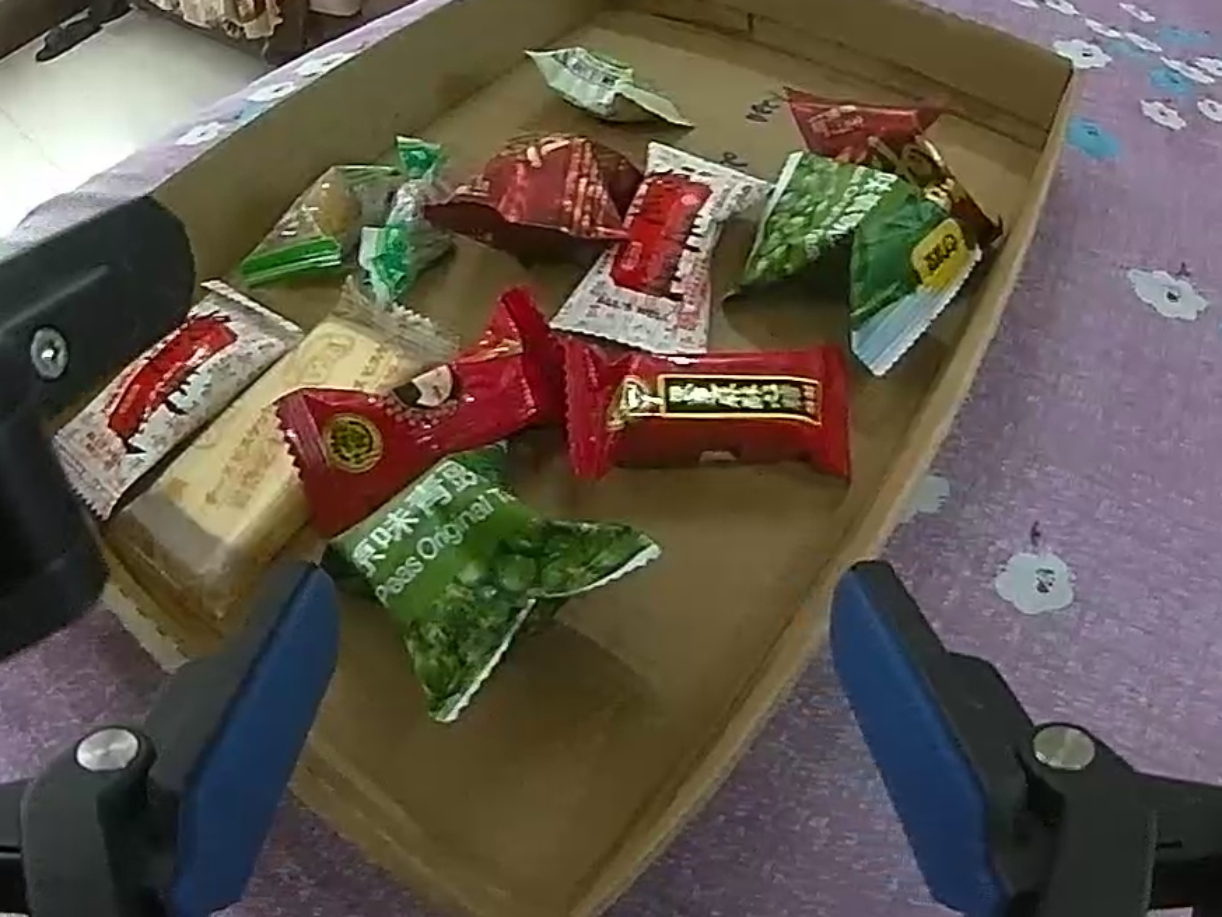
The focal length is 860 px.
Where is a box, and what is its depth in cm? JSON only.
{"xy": [532, 809], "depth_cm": 14.5}
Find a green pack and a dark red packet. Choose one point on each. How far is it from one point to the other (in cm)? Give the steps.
Green pack: pixel (462, 563), depth ≈ 15.1 cm
Dark red packet: pixel (633, 405), depth ≈ 18.3 cm
Difference across the image ≈ 4.2 cm
Depth difference = 18.3 - 15.1 = 3.2 cm
Distance = sqrt(difference across the image^2 + depth difference^2) = sqrt(4.2^2 + 3.2^2) = 5.3 cm
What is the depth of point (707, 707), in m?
0.16
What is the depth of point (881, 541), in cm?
13.9
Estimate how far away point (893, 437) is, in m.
0.20
